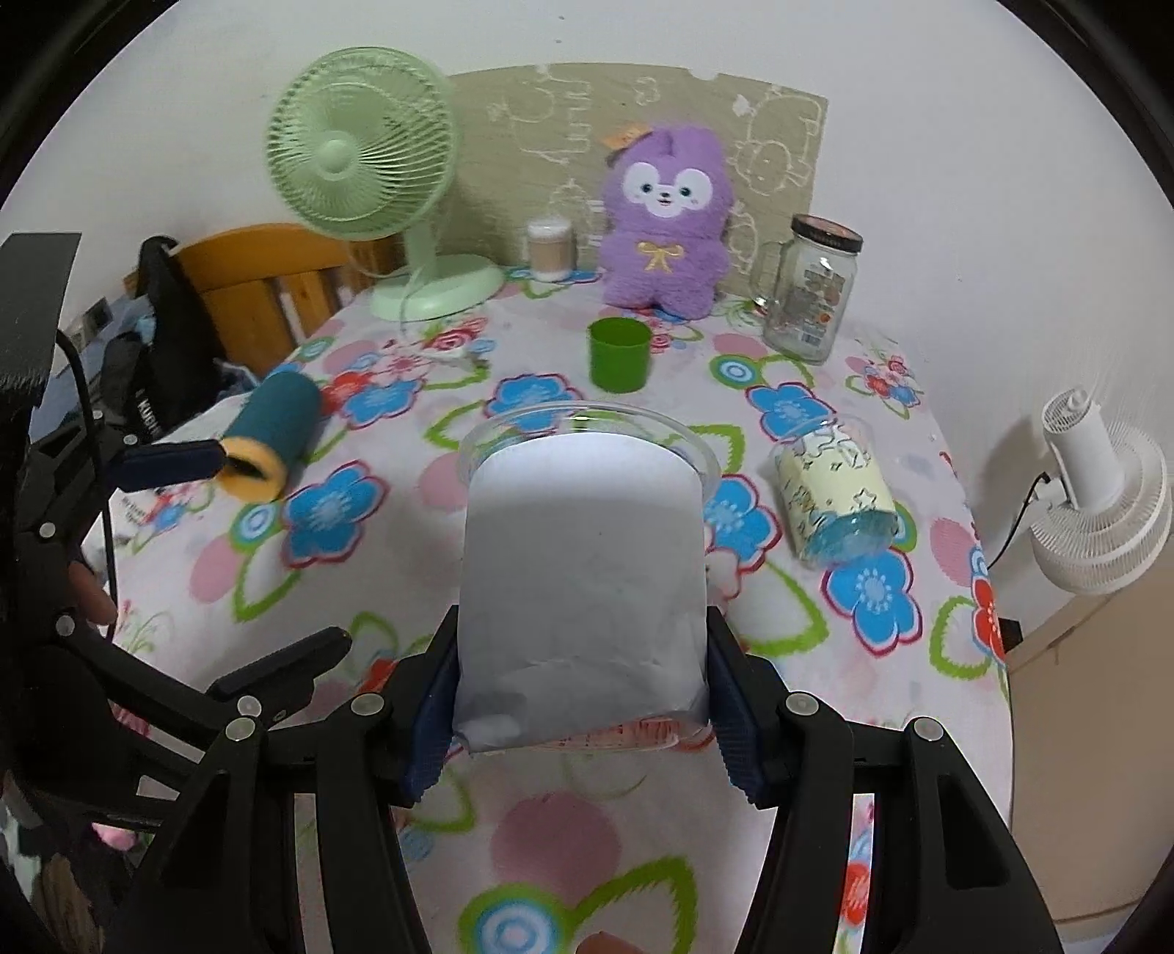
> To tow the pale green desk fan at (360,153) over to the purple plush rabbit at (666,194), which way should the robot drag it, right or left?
right
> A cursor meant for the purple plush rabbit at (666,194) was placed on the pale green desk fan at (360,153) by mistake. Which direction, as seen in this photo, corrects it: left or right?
right
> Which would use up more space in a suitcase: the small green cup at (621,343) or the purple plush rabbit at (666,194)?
the purple plush rabbit
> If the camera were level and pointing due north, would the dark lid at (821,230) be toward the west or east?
east
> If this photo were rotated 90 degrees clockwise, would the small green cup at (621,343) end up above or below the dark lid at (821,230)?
above
